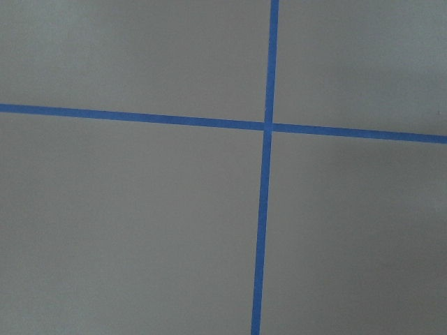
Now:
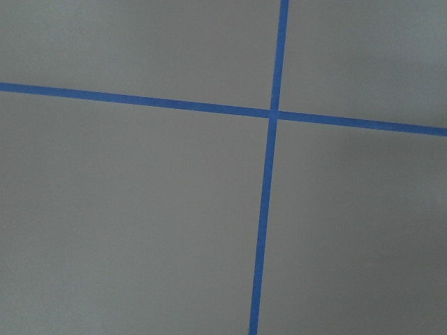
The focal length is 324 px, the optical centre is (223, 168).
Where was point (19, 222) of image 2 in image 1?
[35, 178]
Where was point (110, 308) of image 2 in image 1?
[121, 275]
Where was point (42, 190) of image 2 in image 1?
[62, 146]
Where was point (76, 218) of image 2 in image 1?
[95, 179]
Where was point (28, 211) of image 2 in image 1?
[46, 167]
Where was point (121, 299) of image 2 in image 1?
[134, 267]
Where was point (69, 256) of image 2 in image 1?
[84, 218]
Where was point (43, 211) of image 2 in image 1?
[61, 168]
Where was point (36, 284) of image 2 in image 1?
[47, 243]
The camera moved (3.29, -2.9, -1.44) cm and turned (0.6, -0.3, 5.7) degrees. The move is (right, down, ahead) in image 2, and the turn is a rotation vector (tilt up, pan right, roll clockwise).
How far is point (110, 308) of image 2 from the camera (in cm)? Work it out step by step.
Same point in image 1: (121, 275)
Lens distortion: small
With the camera's turn undone = (121, 275) rotated by (-0.6, 0.3, -5.7) degrees = (134, 288)
Parallax in x = 134 − 110 = 24 px
Pixels from centre = 134 − 223 = -89 px
Depth = (focal length × move right − pixels from centre × move ahead) / parallax = (324 × 3.29 − (-89) × (-1.44)) / 24 = (1065.96 − 128.16) / 24 = 937.8 / 24 = 39.1 cm
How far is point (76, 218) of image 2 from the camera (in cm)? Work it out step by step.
Same point in image 1: (95, 179)
Lens distortion: small
With the camera's turn undone = (95, 179) rotated by (-0.6, 0.3, -5.7) degrees = (99, 195)
Parallax in x = 99 − 76 = 23 px
Pixels from centre = 99 − 223 = -124 px
Depth = (focal length × move right − pixels from centre × move ahead) / parallax = (324 × 3.29 − (-124) × (-1.44)) / 23 = (1065.96 − 178.56) / 23 = 887.4 / 23 = 38.6 cm
